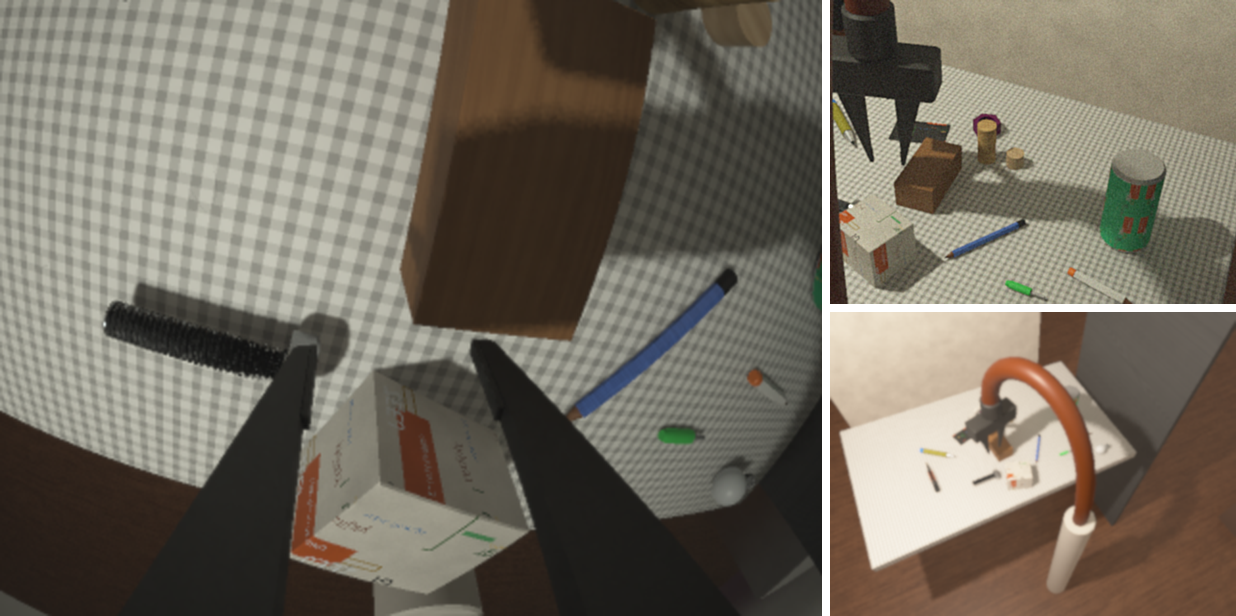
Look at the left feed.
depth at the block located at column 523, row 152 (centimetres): 10.5
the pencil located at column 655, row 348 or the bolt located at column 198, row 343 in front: bolt
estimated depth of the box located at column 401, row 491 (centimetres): 13.3
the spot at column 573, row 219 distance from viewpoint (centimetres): 11.6
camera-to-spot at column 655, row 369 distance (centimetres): 20.9
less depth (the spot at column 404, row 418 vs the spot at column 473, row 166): spot at column 473, row 166
